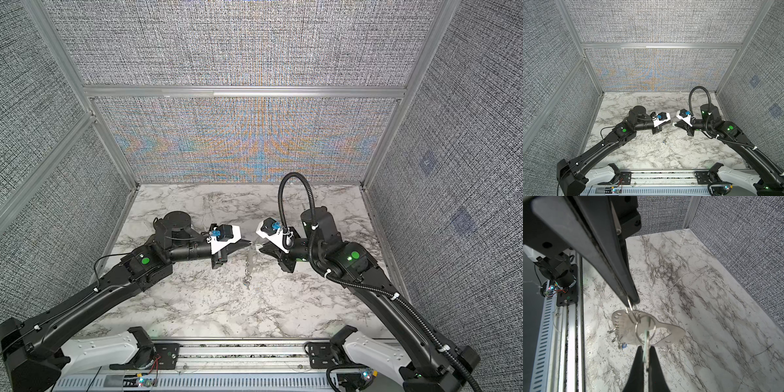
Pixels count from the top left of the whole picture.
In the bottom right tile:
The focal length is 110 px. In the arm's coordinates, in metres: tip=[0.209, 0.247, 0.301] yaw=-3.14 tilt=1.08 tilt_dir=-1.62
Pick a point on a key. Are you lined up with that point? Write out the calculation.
Key: at (648, 358)
Going straight down, the gripper lands at: (637, 366)
Gap right in the picture ≈ 0.001 m
Gap up in the picture ≈ -0.006 m (as if seen from straight overhead; perspective puts the point's pixel above the landing spot)
Picture right, in the arm's axes = (cos(yaw), sin(yaw)) = (cos(-3.14), sin(-3.14)) = (-1.000, -0.002)
Picture up, in the arm's axes = (-sin(yaw), cos(yaw)) = (0.002, -1.000)
Move = gap right × picture right + gap up × picture up = 0.001 × (-1.000, -0.002) + (-0.006) × (0.002, -1.000) = (-0.001, 0.006) m
Goal = tip + move = (0.209, 0.247) + (-0.001, 0.006) = (0.208, 0.253) m
Length of the move = √((-0.001)² + 0.006²) = 0.006 m
Lined up (within 0.02 m)? 0.006 < 0.02, so yes
